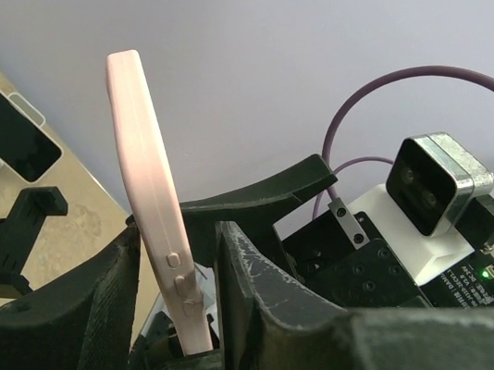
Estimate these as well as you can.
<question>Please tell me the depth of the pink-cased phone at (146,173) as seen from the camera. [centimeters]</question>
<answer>9.8 cm.</answer>
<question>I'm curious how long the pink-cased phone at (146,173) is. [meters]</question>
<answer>0.113 m.</answer>
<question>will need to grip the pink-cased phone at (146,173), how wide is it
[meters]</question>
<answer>0.012 m.</answer>
